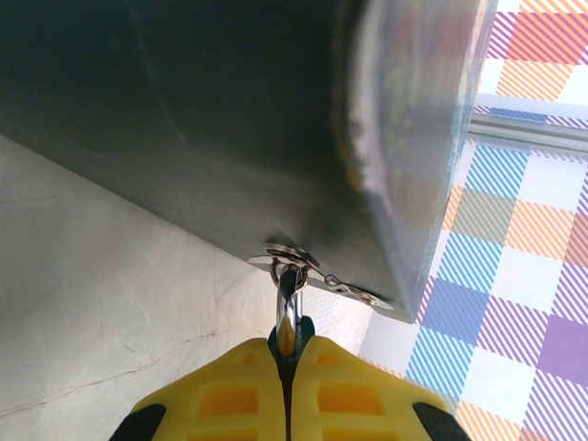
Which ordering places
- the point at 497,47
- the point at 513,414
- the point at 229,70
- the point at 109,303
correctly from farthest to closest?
the point at 513,414
the point at 497,47
the point at 109,303
the point at 229,70

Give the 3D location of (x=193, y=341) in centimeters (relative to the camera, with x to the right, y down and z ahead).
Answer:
(-4.3, 5.2, 15.9)

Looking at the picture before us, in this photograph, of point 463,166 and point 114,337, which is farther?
point 463,166

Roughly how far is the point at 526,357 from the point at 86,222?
685mm

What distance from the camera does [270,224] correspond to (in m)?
0.081

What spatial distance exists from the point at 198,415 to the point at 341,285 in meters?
0.064

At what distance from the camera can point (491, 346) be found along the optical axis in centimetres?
61.3

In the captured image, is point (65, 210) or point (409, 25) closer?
point (409, 25)

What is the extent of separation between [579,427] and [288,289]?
0.679 m

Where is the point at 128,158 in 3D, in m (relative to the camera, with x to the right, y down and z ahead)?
(-0.031, -0.012, 0.069)

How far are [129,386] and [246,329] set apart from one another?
8.0cm

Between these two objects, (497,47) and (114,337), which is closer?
(114,337)

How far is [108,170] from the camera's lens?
0.079 meters

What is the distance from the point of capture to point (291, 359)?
80 mm

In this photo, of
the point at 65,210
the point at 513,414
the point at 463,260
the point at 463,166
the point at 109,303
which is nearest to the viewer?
the point at 65,210

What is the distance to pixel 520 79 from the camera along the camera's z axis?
0.567 m

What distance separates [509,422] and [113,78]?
0.714m

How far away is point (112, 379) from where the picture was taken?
0.121 metres

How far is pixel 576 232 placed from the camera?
62.3 cm

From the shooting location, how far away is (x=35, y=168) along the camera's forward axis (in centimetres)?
8.1

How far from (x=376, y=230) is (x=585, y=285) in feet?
2.305

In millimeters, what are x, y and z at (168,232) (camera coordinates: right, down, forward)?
(-42, 4, 126)

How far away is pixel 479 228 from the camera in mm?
672
